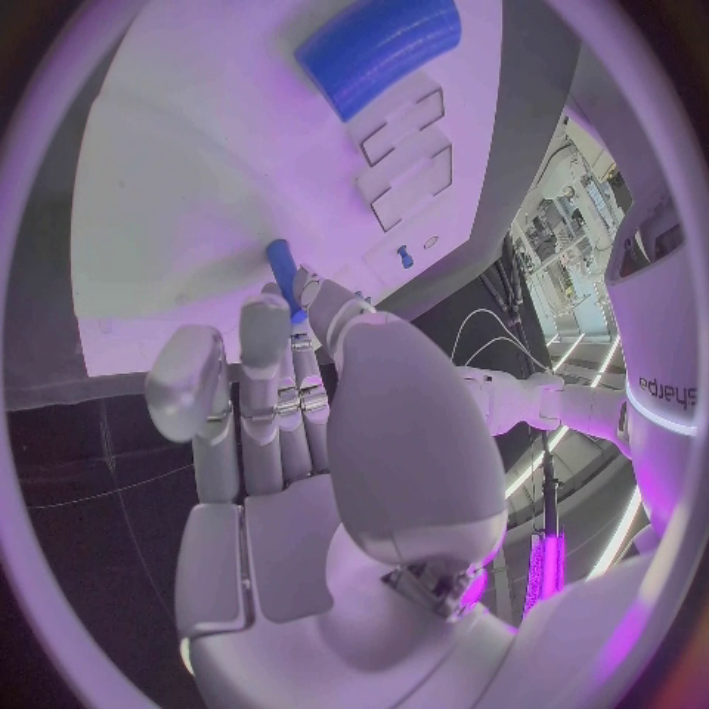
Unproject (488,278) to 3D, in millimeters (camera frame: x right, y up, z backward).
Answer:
(543, 234, -636)

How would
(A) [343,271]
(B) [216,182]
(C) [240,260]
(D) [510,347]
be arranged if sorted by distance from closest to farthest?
1. (B) [216,182]
2. (C) [240,260]
3. (A) [343,271]
4. (D) [510,347]

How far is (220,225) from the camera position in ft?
0.30

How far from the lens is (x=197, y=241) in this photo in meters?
0.09

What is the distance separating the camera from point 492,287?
624mm

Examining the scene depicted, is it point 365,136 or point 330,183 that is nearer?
point 365,136

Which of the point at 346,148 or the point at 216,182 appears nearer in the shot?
the point at 216,182

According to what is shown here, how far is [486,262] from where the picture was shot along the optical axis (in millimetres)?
503

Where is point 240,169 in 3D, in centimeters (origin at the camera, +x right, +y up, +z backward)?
(-5.3, 7.4, -7.5)

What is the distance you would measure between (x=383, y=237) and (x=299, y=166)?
115mm

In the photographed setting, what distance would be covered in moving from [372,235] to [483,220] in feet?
0.75

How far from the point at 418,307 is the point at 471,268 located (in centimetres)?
18.7

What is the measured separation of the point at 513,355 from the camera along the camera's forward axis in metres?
0.59

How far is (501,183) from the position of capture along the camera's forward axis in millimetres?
178

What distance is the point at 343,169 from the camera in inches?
4.11

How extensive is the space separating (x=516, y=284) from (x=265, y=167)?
820 mm

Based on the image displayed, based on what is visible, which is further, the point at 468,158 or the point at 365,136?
the point at 468,158

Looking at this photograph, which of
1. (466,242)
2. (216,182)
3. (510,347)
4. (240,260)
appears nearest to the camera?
(216,182)

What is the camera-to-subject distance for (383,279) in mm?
276

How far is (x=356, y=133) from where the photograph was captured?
86 mm

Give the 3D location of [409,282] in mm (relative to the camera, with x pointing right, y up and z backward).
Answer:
(117, 106, -353)

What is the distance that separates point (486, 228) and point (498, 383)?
0.23 metres

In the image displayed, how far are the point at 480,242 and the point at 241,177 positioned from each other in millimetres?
437
